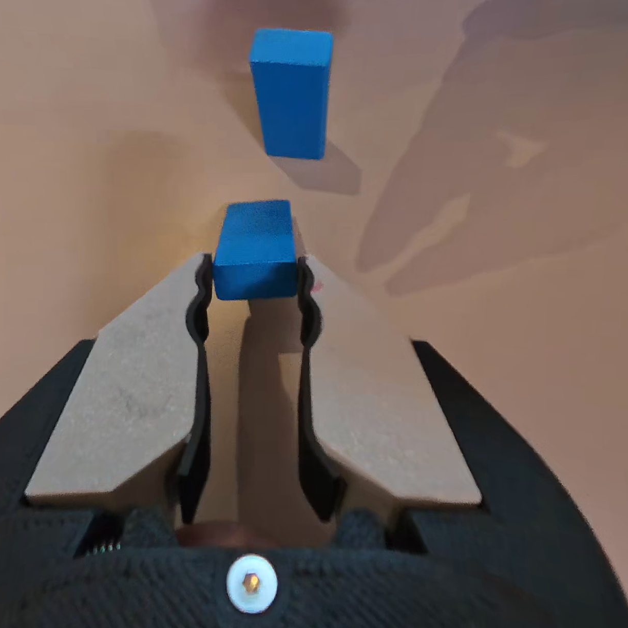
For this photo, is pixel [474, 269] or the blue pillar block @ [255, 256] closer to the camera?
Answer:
the blue pillar block @ [255, 256]
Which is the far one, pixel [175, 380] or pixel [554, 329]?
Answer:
pixel [554, 329]
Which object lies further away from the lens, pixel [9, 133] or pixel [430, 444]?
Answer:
pixel [9, 133]
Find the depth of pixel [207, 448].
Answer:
3.1 inches
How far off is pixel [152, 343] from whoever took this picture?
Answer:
3.5 inches
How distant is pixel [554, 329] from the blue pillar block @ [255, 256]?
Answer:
5.2 inches
